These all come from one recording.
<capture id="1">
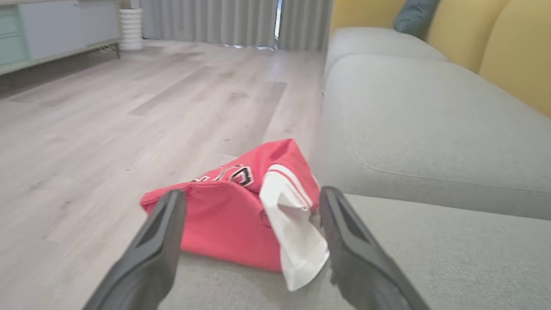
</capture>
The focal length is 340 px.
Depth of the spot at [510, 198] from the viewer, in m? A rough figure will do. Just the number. 0.6
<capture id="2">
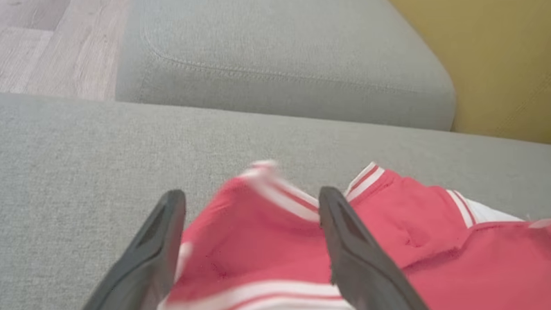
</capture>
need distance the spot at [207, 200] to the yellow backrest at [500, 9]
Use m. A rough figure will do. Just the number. 0.6
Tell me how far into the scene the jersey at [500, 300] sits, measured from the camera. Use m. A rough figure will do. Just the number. 0.2
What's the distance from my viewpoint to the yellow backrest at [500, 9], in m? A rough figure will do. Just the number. 0.6
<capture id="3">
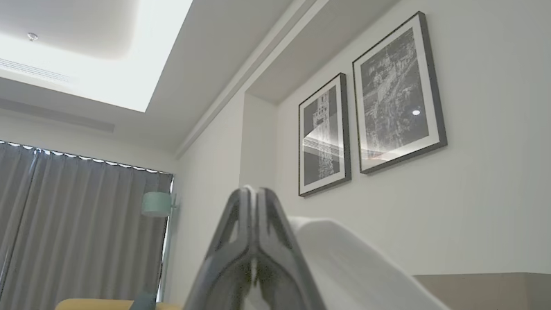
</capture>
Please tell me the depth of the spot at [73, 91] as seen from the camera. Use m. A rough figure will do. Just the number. 2.9
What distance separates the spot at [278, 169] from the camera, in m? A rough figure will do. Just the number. 2.4
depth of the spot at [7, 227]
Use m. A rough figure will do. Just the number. 3.0
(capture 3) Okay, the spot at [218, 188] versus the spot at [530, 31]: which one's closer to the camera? spot at [530, 31]
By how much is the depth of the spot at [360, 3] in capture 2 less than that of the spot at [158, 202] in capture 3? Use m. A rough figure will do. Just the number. 2.6
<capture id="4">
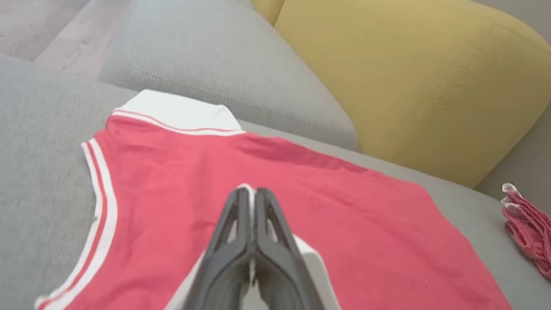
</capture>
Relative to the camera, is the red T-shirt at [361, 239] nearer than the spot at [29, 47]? yes
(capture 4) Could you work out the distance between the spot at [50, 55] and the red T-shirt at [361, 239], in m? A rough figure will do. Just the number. 1.3
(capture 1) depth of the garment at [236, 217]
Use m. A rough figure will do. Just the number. 0.3
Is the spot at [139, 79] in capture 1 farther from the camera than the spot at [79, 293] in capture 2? yes
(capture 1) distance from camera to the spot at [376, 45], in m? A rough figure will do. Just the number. 1.8
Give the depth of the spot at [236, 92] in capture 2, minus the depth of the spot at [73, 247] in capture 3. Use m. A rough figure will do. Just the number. -2.7
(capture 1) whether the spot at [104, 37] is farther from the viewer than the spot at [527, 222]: yes
